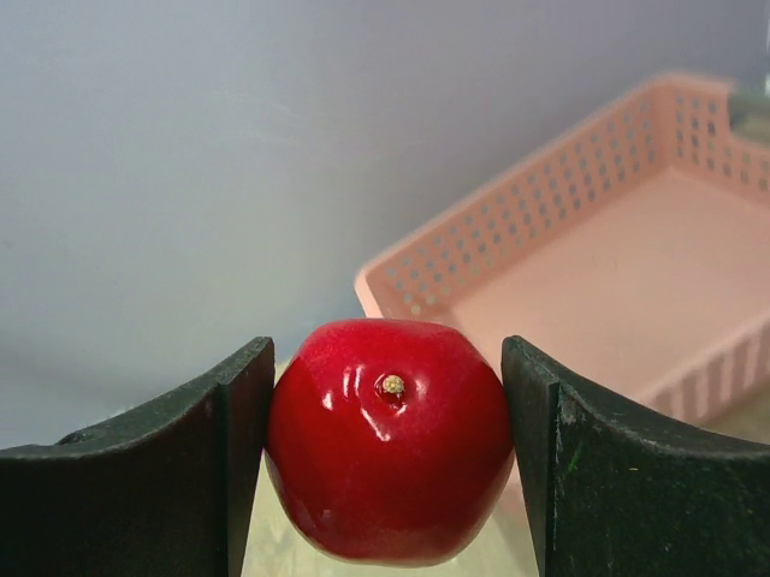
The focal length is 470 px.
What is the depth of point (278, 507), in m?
0.366
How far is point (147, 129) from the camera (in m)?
0.358
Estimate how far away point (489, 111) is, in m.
0.400
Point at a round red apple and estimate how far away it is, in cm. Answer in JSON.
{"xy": [391, 445], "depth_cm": 10.7}
